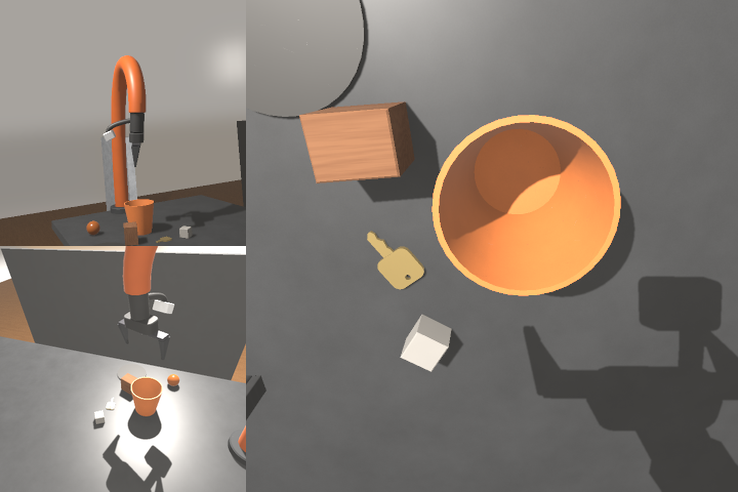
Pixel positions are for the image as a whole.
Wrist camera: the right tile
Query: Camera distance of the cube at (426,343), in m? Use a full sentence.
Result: From the viewpoint of this photo, the cube at (426,343) is 0.299 m away.
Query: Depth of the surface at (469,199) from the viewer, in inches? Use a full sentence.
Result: From the lens, the surface at (469,199) is about 10.1 in away.
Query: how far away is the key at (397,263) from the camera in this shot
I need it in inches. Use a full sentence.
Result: The z-distance from the camera to the key at (397,263) is 11.8 in.
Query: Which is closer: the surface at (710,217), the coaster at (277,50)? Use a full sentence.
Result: Out of the surface at (710,217) and the coaster at (277,50), closest to the camera is the coaster at (277,50).
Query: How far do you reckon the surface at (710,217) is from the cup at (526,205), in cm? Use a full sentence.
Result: distance from the surface at (710,217) to the cup at (526,205) is roughly 13.0 cm
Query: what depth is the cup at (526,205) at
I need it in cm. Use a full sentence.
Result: In camera coordinates, the cup at (526,205) has a depth of 28.2 cm.
